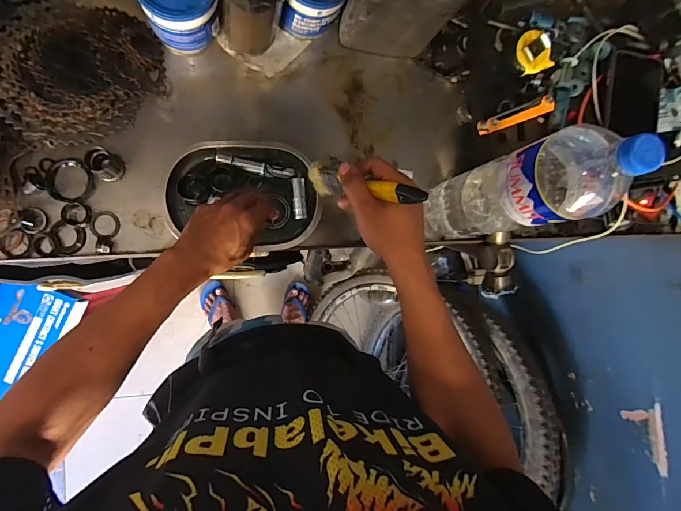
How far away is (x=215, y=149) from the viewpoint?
535 mm

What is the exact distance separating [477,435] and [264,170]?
1.352 feet

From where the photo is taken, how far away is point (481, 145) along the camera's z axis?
2.005ft

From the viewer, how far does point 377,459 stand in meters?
0.27

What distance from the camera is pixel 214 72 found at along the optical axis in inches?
21.65

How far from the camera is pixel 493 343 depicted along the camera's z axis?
1.00m

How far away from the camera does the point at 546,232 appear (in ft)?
2.20

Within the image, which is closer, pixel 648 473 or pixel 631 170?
pixel 631 170

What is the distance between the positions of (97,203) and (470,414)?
1.735 ft

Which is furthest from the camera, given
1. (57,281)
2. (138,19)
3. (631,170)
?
(57,281)

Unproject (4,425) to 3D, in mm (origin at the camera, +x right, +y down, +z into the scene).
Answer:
(-271, 137, 282)

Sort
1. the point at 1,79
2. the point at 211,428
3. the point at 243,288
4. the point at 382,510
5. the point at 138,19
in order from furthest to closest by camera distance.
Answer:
the point at 243,288, the point at 138,19, the point at 1,79, the point at 211,428, the point at 382,510

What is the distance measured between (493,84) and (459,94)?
0.05 meters

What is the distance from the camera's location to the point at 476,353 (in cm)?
97.7

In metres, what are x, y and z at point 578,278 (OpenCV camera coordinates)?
(0.526, 0.051, 0.926)

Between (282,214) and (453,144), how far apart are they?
0.30 metres

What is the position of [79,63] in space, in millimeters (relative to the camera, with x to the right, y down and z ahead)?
(-347, -255, 475)

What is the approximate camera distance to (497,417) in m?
0.39

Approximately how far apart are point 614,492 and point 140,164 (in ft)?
3.70

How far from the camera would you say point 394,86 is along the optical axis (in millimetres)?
619

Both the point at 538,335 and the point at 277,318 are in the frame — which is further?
the point at 538,335

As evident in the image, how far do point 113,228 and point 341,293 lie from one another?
0.85m

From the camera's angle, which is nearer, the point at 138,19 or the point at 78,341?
the point at 78,341
